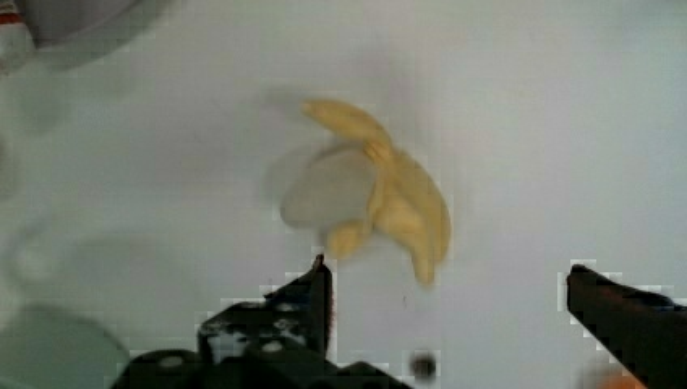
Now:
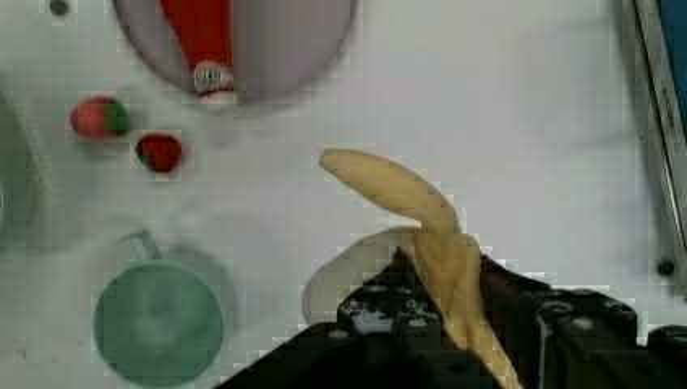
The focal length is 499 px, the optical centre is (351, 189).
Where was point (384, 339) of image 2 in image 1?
on the gripper
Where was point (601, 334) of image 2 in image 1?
on the gripper
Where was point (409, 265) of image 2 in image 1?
on the gripper
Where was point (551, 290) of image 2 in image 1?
on the gripper
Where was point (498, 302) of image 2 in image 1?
on the gripper
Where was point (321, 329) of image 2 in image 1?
on the gripper
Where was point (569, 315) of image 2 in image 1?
on the gripper
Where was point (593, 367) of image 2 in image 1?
on the gripper
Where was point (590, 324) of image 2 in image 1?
on the gripper
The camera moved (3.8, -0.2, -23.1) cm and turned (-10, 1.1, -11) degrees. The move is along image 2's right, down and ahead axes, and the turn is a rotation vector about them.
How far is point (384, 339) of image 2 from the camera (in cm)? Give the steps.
In image 1: it moves with the camera, so can't triangulate
Depth by eye ~ 10.9 cm
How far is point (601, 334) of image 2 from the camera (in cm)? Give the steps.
In image 1: it moves with the camera, so can't triangulate
Depth by eye ~ 10.9 cm
